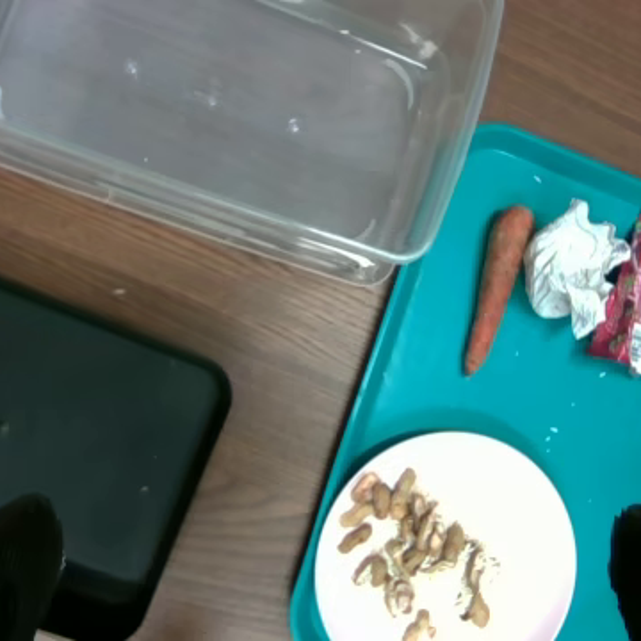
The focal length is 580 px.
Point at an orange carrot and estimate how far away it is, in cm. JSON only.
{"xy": [511, 228], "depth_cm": 40.9}
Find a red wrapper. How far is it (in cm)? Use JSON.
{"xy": [627, 337], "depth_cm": 42.0}
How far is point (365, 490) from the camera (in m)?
0.406
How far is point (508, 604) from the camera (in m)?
0.416
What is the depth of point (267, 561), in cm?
40.2
